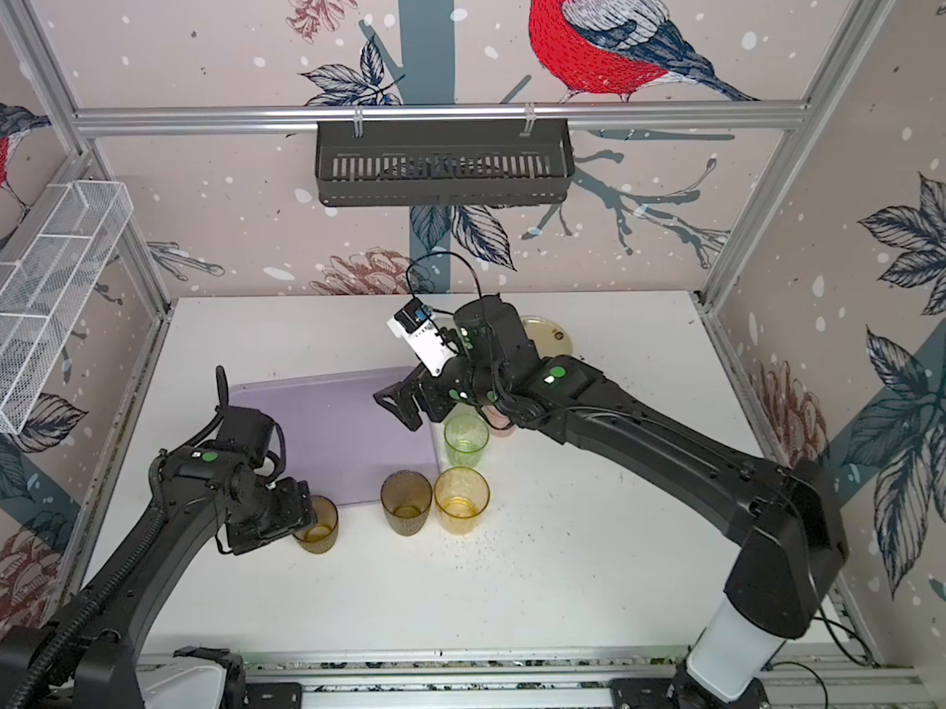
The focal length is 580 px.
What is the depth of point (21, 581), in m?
0.821
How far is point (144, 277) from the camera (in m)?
1.191
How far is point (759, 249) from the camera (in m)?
1.124
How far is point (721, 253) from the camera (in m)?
1.190
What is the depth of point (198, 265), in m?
1.201
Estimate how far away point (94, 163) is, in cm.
98.1
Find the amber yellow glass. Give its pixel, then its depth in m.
(461, 495), 0.930 m
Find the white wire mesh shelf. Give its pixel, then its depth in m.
(28, 304), 0.797 m
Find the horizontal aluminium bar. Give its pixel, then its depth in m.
(310, 118), 0.932 m
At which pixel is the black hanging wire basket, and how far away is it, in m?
(442, 166), 1.059 m
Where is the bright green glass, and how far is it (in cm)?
(465, 437), 98.9 cm
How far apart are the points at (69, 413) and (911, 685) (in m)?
1.302
